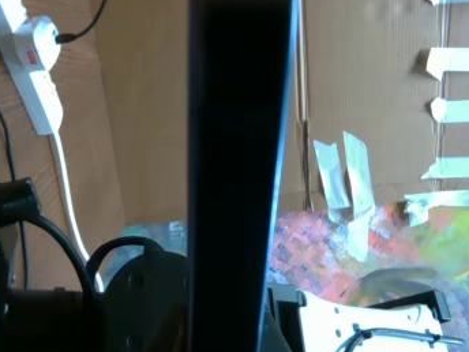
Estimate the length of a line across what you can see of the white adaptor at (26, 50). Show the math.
True span ≈ 6.3 cm
Opposite edges: (4, 61), (54, 38)
Span in the image = √((54 - 4)² + (61 - 38)²) = 55 px
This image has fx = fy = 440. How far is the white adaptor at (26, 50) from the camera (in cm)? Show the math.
Distance = focal length × true span / span in the image = 440 × 6.3 / 55 = 50.4 cm
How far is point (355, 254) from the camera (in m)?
1.100
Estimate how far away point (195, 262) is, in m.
0.057
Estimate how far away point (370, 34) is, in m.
0.939
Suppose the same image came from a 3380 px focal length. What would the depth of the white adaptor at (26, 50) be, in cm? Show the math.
Distance = focal length × true span / span in the image = 3380 × 6.3 / 55 = 387.2 cm
